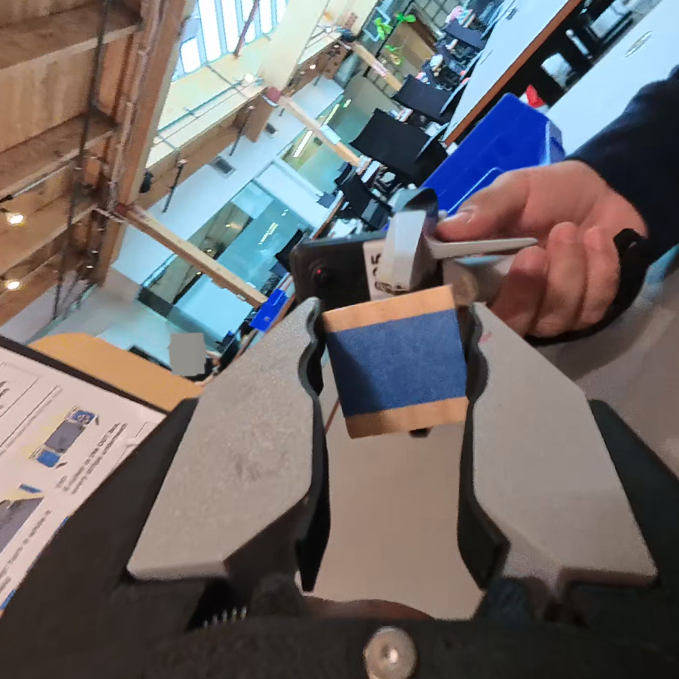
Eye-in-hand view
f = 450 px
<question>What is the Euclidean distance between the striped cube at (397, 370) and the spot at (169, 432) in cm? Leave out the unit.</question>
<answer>6.0</answer>
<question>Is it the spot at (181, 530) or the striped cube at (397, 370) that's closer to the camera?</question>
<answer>spot at (181, 530)</answer>
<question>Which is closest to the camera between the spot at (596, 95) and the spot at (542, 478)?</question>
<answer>spot at (542, 478)</answer>
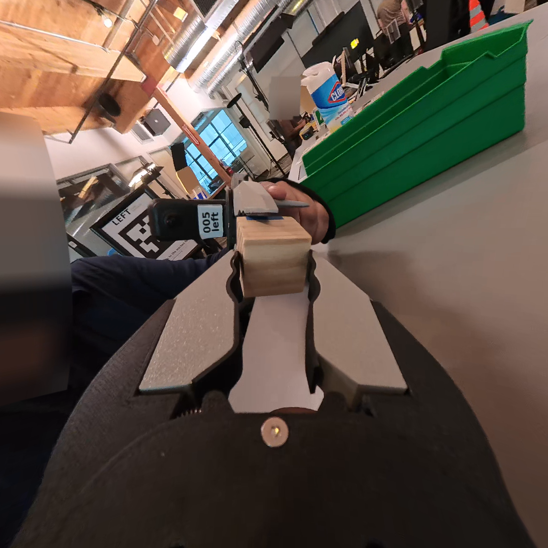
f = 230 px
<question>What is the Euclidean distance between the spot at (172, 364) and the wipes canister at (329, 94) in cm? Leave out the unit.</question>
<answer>82.4</answer>
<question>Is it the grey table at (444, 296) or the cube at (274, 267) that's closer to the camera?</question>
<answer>cube</answer>
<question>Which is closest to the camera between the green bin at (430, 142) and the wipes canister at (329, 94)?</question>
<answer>green bin</answer>
